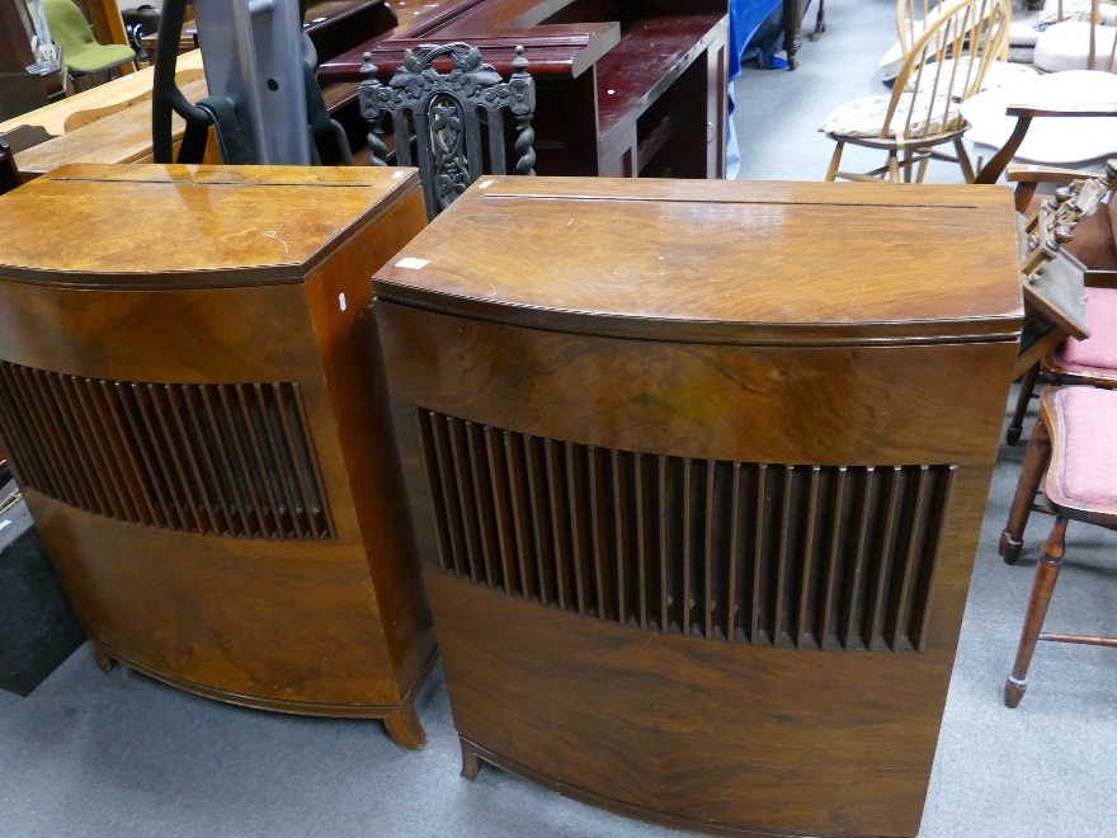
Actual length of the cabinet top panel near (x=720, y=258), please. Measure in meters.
0.9 metres
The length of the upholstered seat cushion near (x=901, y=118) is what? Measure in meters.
0.4 metres
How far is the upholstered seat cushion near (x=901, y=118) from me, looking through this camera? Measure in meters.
4.0 metres
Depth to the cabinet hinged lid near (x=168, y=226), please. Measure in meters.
2.2 metres
